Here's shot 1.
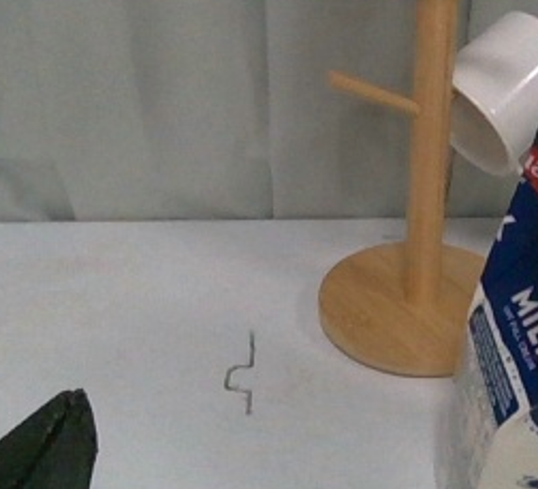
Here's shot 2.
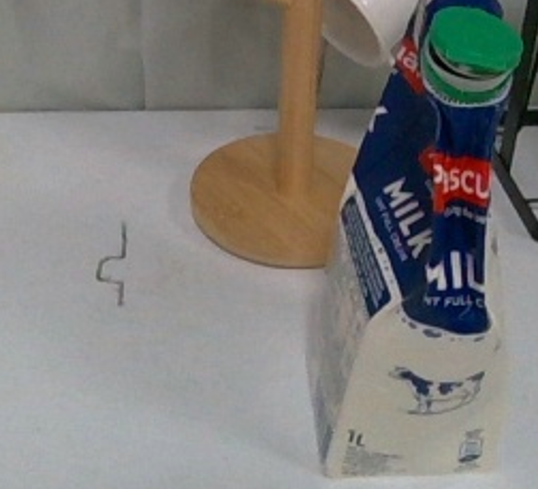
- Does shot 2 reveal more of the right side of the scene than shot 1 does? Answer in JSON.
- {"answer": "yes"}
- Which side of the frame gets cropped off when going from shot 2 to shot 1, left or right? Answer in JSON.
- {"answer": "right"}
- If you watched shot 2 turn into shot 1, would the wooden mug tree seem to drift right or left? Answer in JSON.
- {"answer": "right"}
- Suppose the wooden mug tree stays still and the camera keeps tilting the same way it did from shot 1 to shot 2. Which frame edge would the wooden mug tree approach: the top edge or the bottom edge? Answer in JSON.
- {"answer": "the top edge"}
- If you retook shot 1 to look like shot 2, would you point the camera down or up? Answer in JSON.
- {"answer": "down"}
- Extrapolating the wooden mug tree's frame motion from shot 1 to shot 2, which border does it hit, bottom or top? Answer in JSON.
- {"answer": "top"}
